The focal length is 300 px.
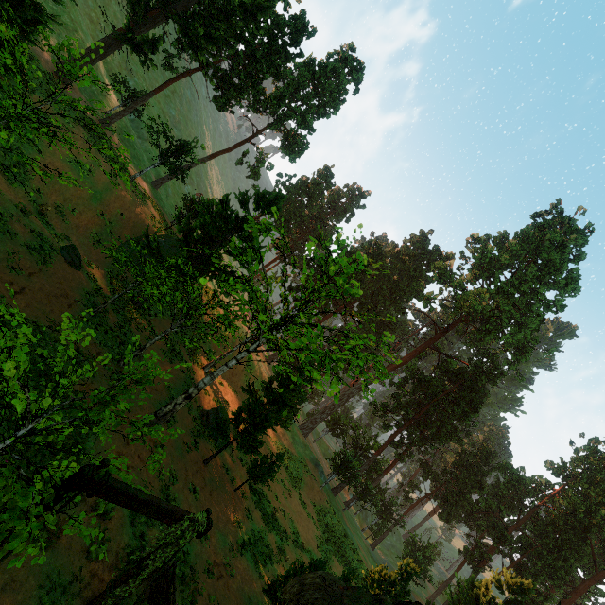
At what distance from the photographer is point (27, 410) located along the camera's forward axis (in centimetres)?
473

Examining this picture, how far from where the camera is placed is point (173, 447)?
1580 cm

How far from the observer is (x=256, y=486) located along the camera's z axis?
22125 millimetres

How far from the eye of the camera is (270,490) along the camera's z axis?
24062 mm

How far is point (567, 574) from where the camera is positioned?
3681 cm

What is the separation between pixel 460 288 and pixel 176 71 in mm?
43851

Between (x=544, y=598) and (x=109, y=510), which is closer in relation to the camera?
(x=109, y=510)

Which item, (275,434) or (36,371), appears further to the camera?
(275,434)

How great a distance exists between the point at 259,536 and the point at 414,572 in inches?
431

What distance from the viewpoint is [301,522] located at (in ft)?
82.8

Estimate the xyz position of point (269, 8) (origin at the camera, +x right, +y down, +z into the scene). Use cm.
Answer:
(-287, -2586, 2666)

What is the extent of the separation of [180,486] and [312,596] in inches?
317

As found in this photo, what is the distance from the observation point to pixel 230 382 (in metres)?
33.8

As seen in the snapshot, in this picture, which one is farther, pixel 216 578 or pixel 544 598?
pixel 544 598

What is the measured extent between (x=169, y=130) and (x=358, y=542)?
4824 cm

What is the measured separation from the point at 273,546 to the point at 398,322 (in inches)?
1692

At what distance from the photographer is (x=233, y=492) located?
18688 millimetres

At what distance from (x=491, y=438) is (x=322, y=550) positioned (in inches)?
2164

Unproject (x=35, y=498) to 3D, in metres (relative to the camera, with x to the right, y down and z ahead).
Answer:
(-3.60, 2.65, 4.08)

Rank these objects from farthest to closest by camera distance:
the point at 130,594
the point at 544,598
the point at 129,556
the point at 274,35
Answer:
the point at 544,598, the point at 274,35, the point at 129,556, the point at 130,594

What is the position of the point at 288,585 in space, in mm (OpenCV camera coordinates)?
(-452, 9337, 9977)

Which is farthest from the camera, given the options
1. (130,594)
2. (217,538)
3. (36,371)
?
(217,538)

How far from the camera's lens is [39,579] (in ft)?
23.0
